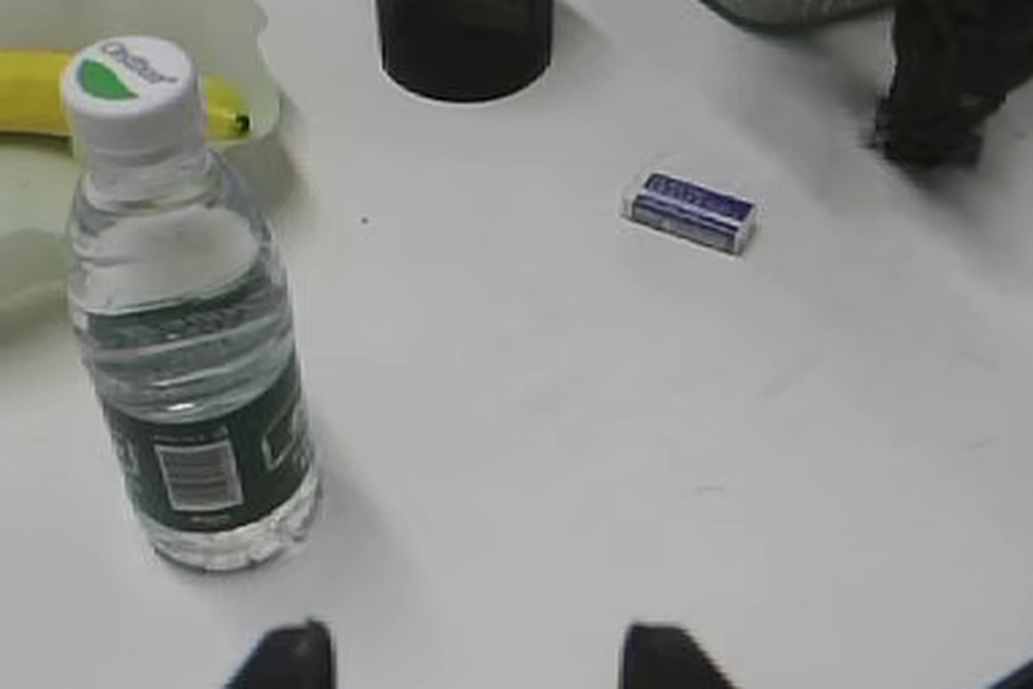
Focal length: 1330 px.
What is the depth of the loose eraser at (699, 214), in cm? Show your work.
True size ≈ 4.9 cm
Edge pixels: (630, 191), (751, 232)
Apparent size = √((751 - 630)² + (232 - 191)²) = 128 px
Depth = focal length × true size / apparent size = 1330 × 4.9 / 128 = 50.9 cm
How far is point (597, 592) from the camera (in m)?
0.409
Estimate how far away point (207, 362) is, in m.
0.345
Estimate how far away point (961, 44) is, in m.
0.468
